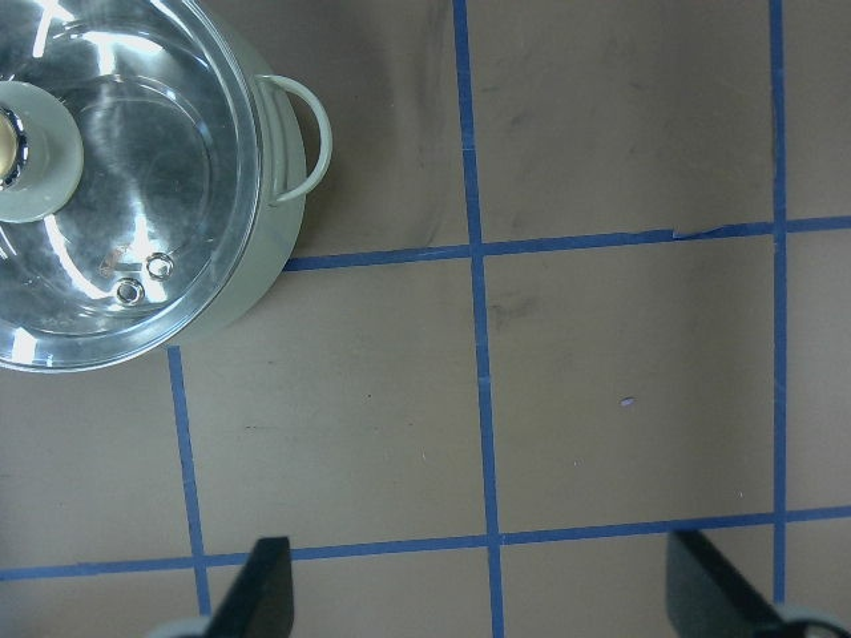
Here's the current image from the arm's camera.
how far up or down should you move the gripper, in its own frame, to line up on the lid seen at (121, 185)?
118 mm up
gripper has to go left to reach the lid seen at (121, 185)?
yep
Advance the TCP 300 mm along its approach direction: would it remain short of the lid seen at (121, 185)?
nope
